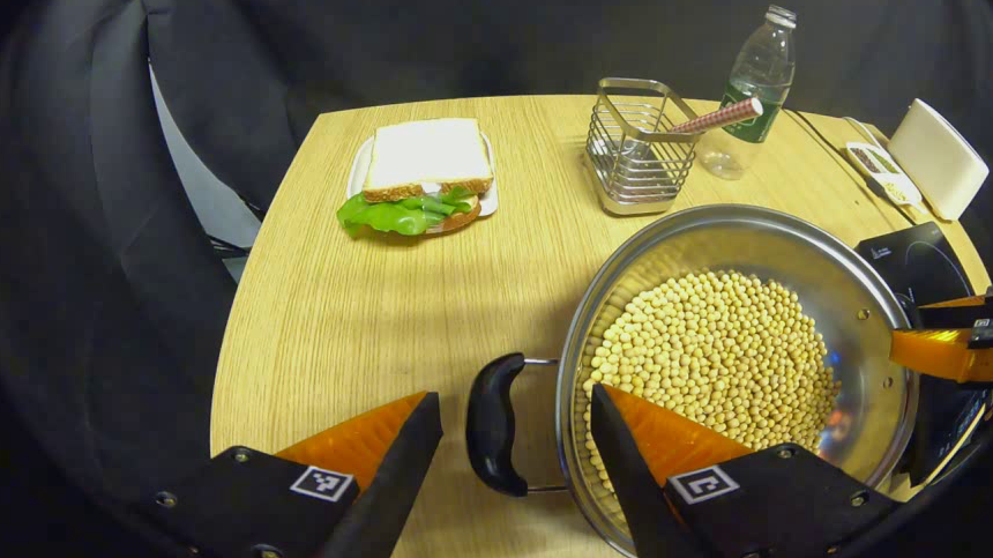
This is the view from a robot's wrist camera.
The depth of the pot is 216 millimeters.
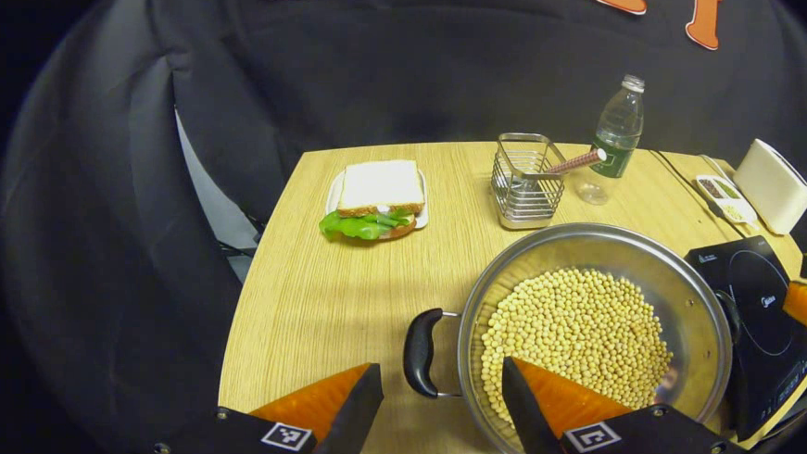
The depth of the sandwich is 298 millimeters.
